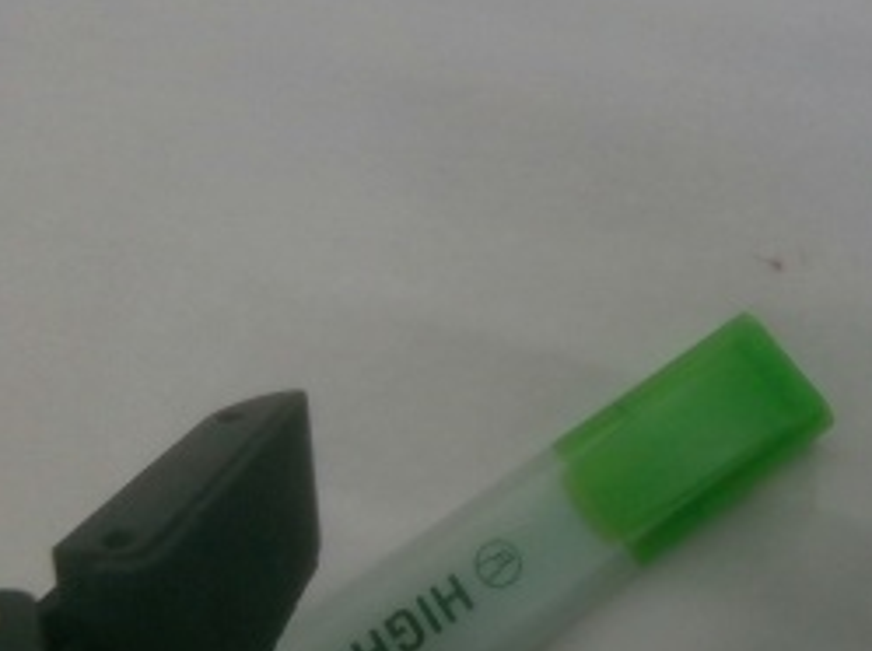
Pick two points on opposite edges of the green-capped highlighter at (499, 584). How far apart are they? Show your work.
Physical size ≈ 2.4 cm
Opposite edges: (452, 516), (540, 642)
Size in the image = √((540 - 452)² + (642 - 516)²) = 154 px
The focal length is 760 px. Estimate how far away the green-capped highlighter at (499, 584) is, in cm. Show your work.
Distance = focal length · physical size / size in the image = 760 · 2.4 / 154 = 11.8 cm
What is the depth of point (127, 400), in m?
0.142
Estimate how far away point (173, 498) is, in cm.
7.1
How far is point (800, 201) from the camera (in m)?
0.146
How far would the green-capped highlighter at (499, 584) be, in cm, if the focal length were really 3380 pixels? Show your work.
Distance = focal length · physical size / size in the image = 3380 · 2.4 / 154 = 52.7 cm
